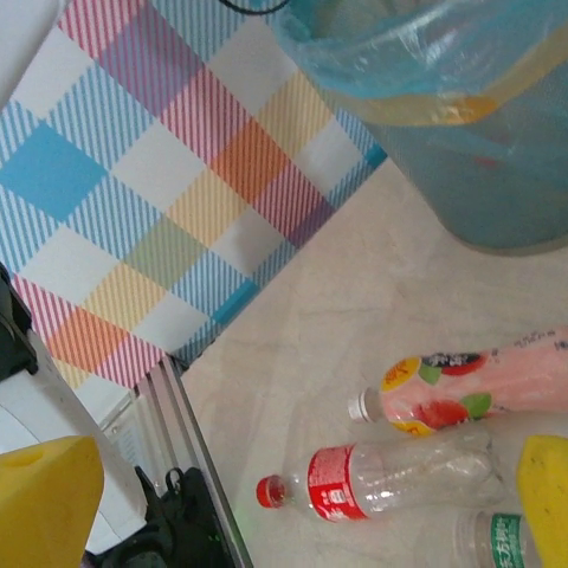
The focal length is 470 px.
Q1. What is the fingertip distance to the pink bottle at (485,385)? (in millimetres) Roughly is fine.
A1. 306 mm

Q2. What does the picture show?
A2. Plastic bottles lie on a pale floor near a lined bin and a colourful checked cloth, with yellow gripper fingers at the bottom edges.

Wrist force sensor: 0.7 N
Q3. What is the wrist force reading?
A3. 0.7 N

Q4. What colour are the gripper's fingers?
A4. The gripper's fingers are yellow.

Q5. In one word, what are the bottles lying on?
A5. Floor

